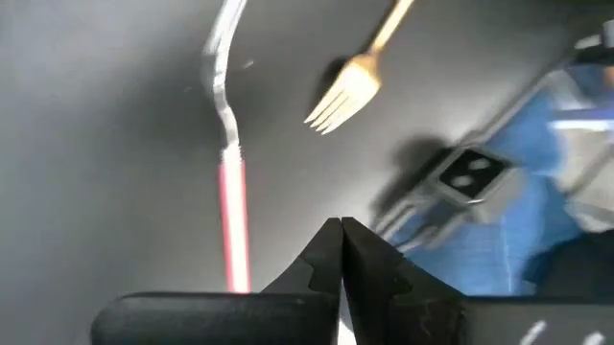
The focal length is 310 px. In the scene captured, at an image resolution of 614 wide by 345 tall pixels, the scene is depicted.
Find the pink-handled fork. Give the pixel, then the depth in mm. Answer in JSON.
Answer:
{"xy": [231, 205], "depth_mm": 196}

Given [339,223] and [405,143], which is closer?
[339,223]

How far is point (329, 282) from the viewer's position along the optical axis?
0.203ft

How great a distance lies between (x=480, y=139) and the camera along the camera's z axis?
0.262 meters

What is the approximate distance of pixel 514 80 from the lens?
0.259 m

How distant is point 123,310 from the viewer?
0.115 ft

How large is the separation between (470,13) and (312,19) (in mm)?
124

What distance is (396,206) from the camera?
253 millimetres

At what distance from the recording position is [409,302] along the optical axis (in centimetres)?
5.2

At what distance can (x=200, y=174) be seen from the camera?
185mm

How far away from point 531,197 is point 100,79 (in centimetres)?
35.1

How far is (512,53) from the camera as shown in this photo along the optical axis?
249 millimetres

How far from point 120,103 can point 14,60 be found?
4.3 cm

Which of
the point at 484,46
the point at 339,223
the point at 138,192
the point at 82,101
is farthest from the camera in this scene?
the point at 484,46

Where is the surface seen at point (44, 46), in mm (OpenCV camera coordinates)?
(-121, -59, 140)

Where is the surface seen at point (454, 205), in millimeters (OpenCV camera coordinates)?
(104, 21, 223)

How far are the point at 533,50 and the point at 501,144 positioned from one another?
0.265ft
